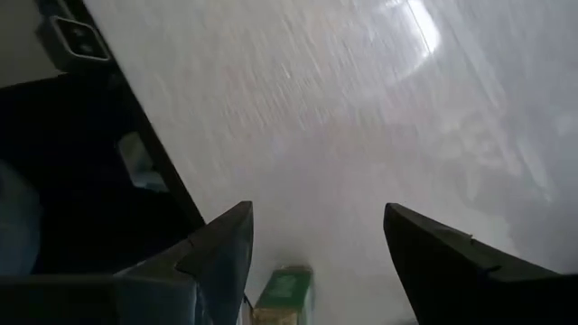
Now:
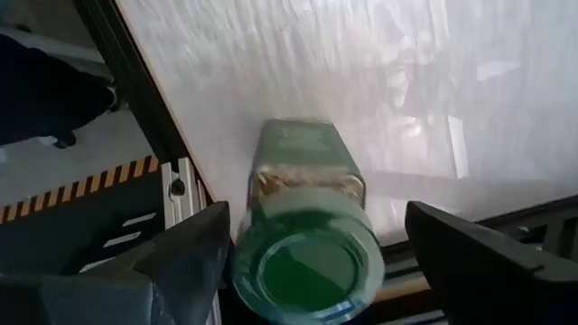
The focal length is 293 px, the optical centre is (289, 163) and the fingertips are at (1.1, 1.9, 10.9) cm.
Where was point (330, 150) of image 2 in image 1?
[290, 296]
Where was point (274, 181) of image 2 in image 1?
[259, 318]
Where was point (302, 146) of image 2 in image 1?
[278, 295]
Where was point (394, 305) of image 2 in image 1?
out of view
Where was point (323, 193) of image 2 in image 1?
out of view
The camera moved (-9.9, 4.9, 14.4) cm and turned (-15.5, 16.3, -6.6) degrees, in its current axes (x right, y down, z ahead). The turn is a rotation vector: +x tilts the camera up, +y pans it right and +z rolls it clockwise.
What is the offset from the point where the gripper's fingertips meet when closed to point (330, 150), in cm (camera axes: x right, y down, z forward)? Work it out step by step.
Match in image 1: (290, 296)
Lens distortion: small
With the camera's turn undone = (290, 296) rotated by (15.5, -16.3, 6.6) degrees = (197, 207)
Shift in x = 197 - 330 = -133 px
Pixels from centre = 197 - 289 = -92 px
Depth = (focal length * move right - pixels from centre * move ahead) / shift = (293 * (-9.9) - (-92) * 14.4) / (-133) = (-2900.7 - (-1324.8)) / (-133) = -1575.9 / (-133) = 11.8 cm
Right of the camera = (x - centre x) * depth / focal length = (330 - 289) * 11.8 / 293 = 1.7 cm
Down from the camera = (y - centre y) * depth / focal length = (150 - 163) * 11.8 / 293 = -0.5 cm
From the fingertips = (right, down, depth) - fingertips = (1.7, -0.5, 11.8) - (1.1, 1.9, 10.9) = (0.6, -2.4, 0.9) cm
If I closed now, would that point be between the fingertips? no
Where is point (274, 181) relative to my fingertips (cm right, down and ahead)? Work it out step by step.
Match in image 1: (259, 318)
Lens distortion: small
With the camera's turn undone = (259, 318) rotated by (15.5, -16.3, 6.6) degrees = (164, 226)
Shift in x = 164 - 274 = -110 px
Pixels from centre = 164 - 289 = -125 px
Depth = (focal length * move right - pixels from centre * move ahead) / shift = (293 * (-9.9) - (-125) * 14.4) / (-110) = (-2900.7 - (-1800)) / (-110) = -1100.7 / (-110) = 10.0 cm
Right of the camera = (x - centre x) * depth / focal length = (274 - 289) * 10.0 / 293 = -0.5 cm
Down from the camera = (y - centre y) * depth / focal length = (181 - 163) * 10.0 / 293 = 0.6 cm
From the fingertips = (right, down, depth) - fingertips = (-0.5, 0.6, 10.0) - (1.1, 1.9, 10.9) = (-1.6, -1.3, -0.9) cm
If I closed now, would that point be between the fingertips? maybe
